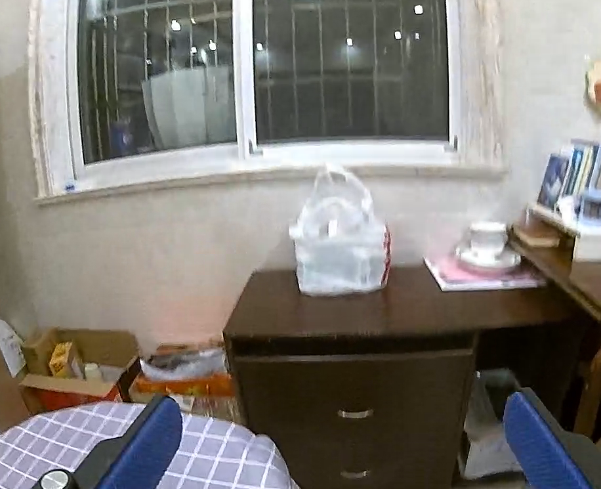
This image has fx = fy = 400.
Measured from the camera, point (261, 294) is 1086 millimetres away.
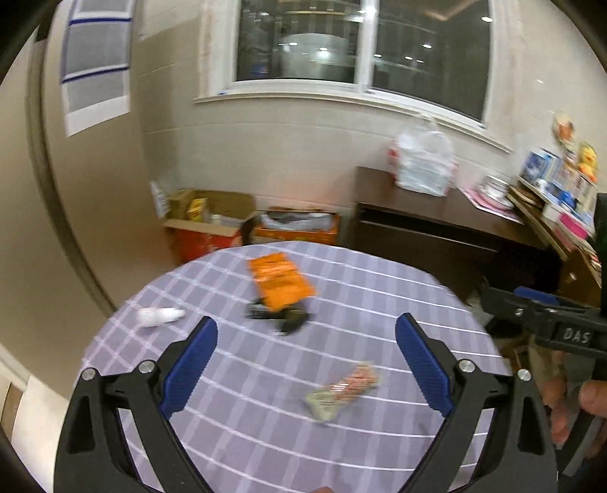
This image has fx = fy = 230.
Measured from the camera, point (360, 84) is 843 millimetres away.
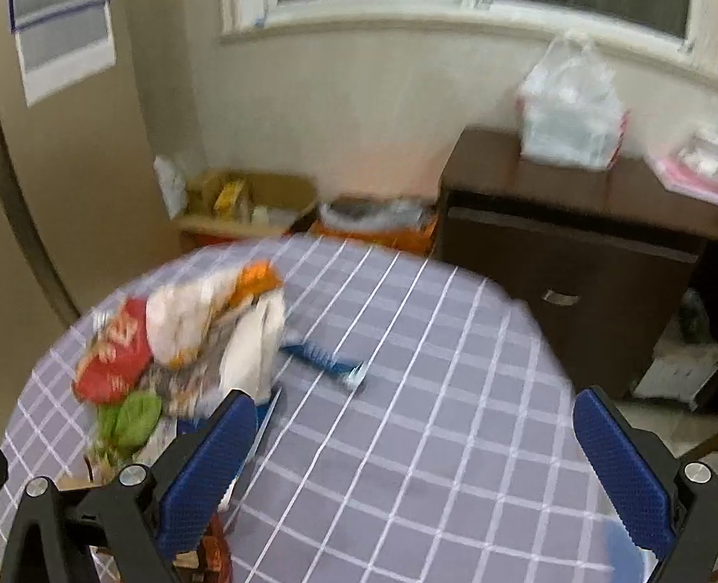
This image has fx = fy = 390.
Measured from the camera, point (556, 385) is 300 millimetres away.
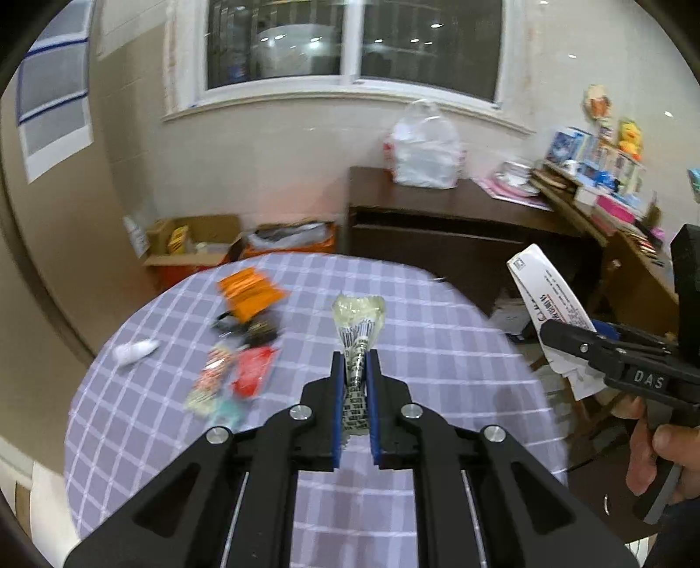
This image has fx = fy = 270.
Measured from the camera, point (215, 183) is 1038 millimetres away.
